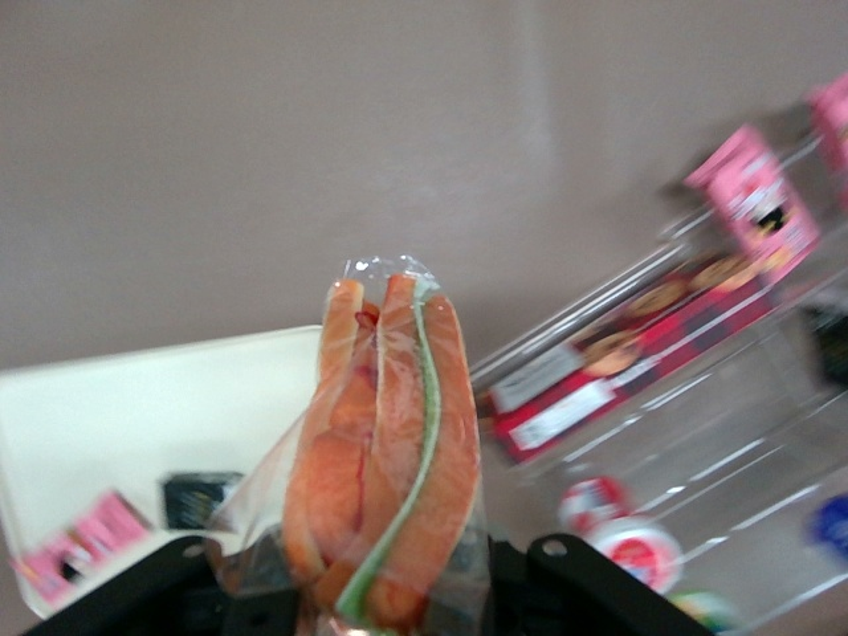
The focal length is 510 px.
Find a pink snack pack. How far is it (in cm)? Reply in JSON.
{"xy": [758, 206], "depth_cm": 40.6}
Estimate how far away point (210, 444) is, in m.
0.503
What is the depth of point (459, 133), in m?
0.465
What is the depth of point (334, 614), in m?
0.089
